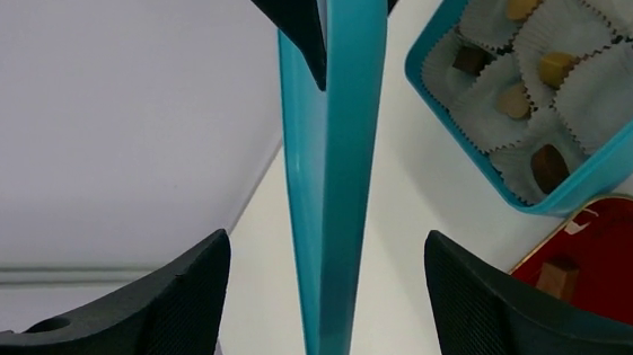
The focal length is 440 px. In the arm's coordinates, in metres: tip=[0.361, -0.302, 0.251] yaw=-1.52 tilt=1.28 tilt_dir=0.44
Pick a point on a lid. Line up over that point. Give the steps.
Lid: at (330, 125)
Going straight down, the gripper lands at: (603, 259)
Error right in the picture ≈ 0.045 m, ignoring height (the point only appears left of the landing spot because of the viewpoint)
Error up in the picture ≈ 0.021 m
Picture right, in the arm's axes = (cos(yaw), sin(yaw)) = (cos(-1.52), sin(-1.52)) = (0.051, -0.999)
Picture up, in the arm's axes = (-sin(yaw), cos(yaw)) = (0.999, 0.051)
Move = error right × picture right + error up × picture up = 0.045 × (0.051, -0.999) + 0.021 × (0.999, 0.051) = (0.023, -0.044) m
Goal = tip + move = (0.361, -0.302) + (0.023, -0.044) = (0.384, -0.346) m
Distance to move = √(0.023² + (-0.044)²) = 0.050 m
Already lined up (within 0.02 m)? 0.050 ≥ 0.02, so no
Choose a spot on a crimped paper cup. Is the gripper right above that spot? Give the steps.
Crimped paper cup: at (485, 24)
Going straight down, the gripper lands at: (603, 259)
Error right in the picture ≈ -0.060 m
Error up in the picture ≈ 0.197 m
Picture right, in the arm's axes = (cos(yaw), sin(yaw)) = (cos(-1.52), sin(-1.52)) = (0.051, -0.999)
Picture up, in the arm's axes = (-sin(yaw), cos(yaw)) = (0.999, 0.051)
Move = error right × picture right + error up × picture up = -0.060 × (0.051, -0.999) + 0.197 × (0.999, 0.051) = (0.194, 0.070) m
Goal = tip + move = (0.361, -0.302) + (0.194, 0.070) = (0.555, -0.232) m
Distance to move = √(0.194² + 0.070²) = 0.206 m
Lined up (within 0.02 m)? 0.206 ≥ 0.02, so no
